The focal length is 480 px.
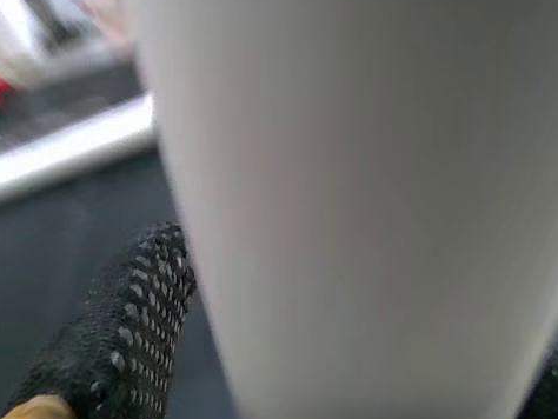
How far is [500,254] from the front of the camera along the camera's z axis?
0.049 m

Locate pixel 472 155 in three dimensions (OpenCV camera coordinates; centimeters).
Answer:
(1.8, -0.5, 4.5)

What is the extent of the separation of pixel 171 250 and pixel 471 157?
5.0 centimetres

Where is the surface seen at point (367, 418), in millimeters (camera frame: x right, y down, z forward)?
(10, 24, 55)

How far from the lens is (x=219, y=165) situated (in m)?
0.051

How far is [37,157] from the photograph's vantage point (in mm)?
408

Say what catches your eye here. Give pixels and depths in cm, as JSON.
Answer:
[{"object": "leg", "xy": [356, 180], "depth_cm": 4.7}]

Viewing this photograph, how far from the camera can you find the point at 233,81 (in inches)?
1.84

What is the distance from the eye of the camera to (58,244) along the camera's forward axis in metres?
0.341

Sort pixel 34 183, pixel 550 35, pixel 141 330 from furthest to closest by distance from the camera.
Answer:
pixel 34 183
pixel 141 330
pixel 550 35

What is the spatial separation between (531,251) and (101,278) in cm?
5.8

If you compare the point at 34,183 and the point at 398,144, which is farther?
the point at 34,183

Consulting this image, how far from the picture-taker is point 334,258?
51mm

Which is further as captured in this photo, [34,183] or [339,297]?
[34,183]

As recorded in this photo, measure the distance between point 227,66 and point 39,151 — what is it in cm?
42.3

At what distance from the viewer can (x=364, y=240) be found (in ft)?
0.162

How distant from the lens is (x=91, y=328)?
0.061 m
